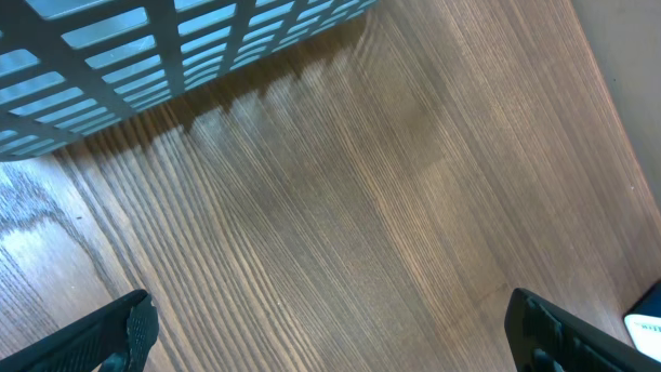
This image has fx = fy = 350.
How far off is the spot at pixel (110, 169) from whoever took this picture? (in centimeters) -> 28.1 cm.
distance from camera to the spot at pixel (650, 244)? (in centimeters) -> 48.1 cm.
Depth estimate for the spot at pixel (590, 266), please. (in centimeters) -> 44.4 cm.
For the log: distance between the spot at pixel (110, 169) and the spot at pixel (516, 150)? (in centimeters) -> 42.0 cm.
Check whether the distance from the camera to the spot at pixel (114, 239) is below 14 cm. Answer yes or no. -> No.
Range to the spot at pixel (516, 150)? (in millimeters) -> 413 mm.
